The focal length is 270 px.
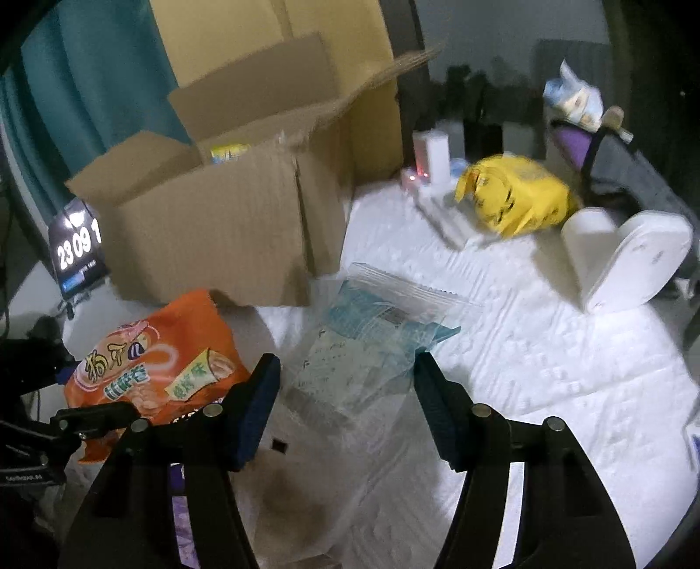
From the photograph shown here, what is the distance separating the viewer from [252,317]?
0.23 meters

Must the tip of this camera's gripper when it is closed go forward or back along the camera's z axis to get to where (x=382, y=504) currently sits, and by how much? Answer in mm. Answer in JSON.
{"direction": "back", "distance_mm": 21}

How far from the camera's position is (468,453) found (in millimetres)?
61

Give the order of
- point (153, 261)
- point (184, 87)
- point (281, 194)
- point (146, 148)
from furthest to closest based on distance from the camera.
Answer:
point (146, 148) → point (184, 87) → point (153, 261) → point (281, 194)

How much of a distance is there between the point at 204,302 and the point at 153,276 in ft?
0.41

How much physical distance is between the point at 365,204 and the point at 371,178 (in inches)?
2.98

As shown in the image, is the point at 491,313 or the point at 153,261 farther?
the point at 153,261

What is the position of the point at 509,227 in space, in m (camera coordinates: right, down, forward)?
(0.128, -0.045, 0.180)

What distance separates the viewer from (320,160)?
201mm

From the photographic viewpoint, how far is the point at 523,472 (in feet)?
0.32

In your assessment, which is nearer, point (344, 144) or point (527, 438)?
point (527, 438)

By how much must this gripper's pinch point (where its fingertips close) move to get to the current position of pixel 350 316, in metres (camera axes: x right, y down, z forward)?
(0.001, -0.021, 0.006)

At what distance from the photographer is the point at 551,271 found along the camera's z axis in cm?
18.7

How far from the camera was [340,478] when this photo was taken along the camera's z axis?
0.12 meters

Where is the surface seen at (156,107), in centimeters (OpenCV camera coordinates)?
(-34.6, -32.5, 31.4)

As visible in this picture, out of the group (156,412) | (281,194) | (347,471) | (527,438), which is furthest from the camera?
(281,194)

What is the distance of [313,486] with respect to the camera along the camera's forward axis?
0.12 metres

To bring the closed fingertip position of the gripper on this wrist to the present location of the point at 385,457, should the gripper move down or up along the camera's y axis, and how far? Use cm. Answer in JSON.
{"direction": "down", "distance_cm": 6.0}

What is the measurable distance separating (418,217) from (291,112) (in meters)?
0.25

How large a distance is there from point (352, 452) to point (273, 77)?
42.8 centimetres

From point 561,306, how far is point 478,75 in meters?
0.51

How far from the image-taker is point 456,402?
8.0cm

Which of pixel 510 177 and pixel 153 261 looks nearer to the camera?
pixel 510 177

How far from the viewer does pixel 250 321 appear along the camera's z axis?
227mm

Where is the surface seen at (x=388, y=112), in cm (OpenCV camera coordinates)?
(5.8, -23.9, 31.3)

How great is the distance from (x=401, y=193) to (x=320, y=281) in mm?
181

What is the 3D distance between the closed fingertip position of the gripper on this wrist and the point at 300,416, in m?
0.06
